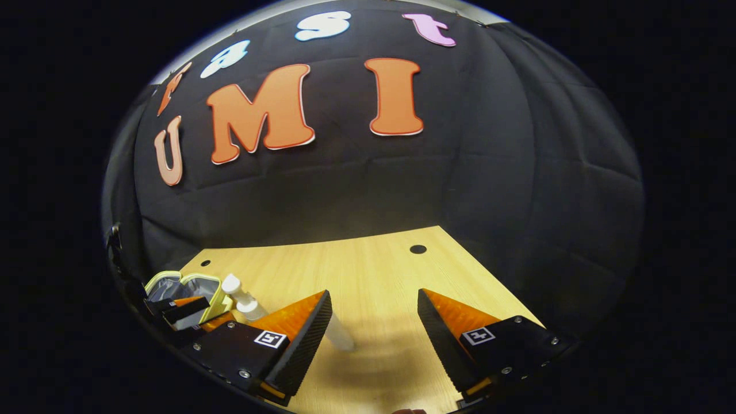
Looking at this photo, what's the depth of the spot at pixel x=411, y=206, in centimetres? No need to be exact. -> 63 centimetres.
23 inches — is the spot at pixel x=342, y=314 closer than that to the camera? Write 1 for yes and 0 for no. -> 1
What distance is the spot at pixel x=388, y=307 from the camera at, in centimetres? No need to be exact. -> 34 centimetres.
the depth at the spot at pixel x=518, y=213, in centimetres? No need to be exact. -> 50 centimetres.
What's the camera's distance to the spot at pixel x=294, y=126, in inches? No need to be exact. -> 17 inches.
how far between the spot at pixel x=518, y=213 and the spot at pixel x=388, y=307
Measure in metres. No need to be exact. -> 0.57 metres.
